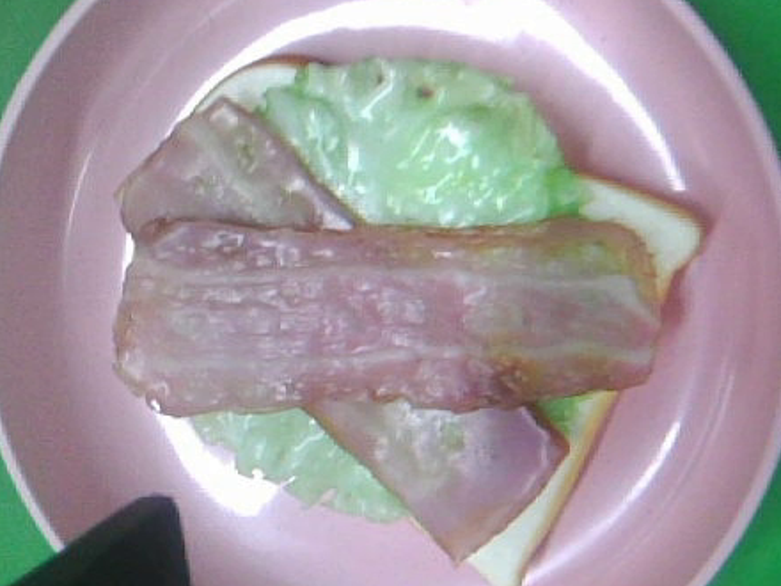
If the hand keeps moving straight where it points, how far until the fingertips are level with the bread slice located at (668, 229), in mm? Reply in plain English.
The bread slice located at (668, 229) lies ahead of the gripper tips, along the gripper axis, by 108 mm.
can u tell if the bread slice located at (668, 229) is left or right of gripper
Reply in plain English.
Relative to the end effector, the bread slice located at (668, 229) falls on the right.
